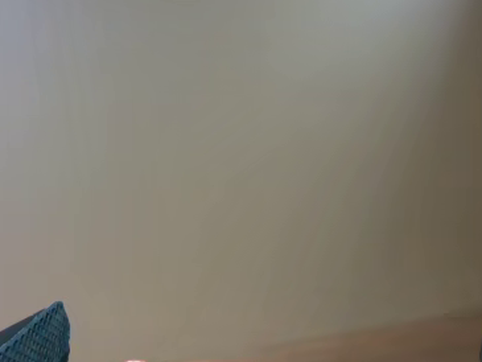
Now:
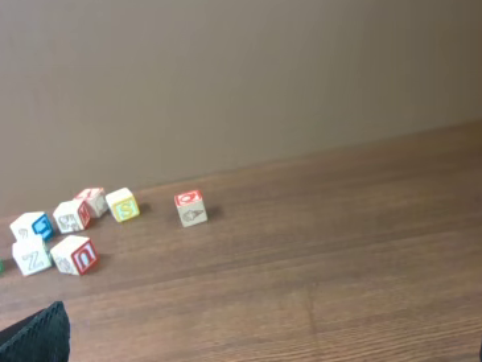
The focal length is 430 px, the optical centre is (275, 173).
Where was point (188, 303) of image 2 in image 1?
out of view
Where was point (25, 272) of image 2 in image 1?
out of view
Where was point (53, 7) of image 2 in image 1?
[127, 198]
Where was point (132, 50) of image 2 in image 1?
[188, 235]
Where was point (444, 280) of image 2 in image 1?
out of view
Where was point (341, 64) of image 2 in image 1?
[373, 251]
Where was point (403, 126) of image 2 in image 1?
[434, 309]
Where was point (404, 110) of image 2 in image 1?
[435, 294]
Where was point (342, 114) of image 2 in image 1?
[375, 296]
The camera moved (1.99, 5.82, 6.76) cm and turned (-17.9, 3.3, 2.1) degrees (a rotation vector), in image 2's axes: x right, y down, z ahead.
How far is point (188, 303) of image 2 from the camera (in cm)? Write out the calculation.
Match in image 1: out of view, so can't triangulate
Depth by eye ≈ 39.0 cm
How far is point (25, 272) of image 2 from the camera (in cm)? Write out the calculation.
Match in image 1: out of view, so can't triangulate
Depth by eye ≈ 46.9 cm
